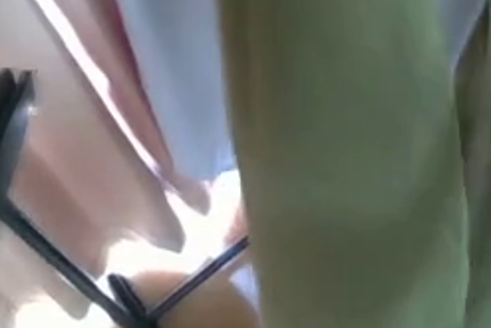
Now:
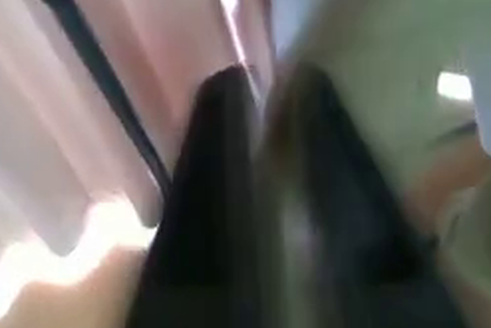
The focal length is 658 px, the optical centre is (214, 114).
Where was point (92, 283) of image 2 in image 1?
out of view
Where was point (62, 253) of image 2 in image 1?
out of view
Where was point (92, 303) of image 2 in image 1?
out of view
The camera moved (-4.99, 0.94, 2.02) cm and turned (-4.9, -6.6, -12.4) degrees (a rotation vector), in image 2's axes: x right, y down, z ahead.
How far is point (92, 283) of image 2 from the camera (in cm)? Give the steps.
Same point in image 1: out of view, so can't triangulate
Depth by eye ≈ 124.5 cm
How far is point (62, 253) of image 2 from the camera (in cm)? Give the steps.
Same point in image 1: out of view, so can't triangulate
Depth by eye ≈ 119.7 cm
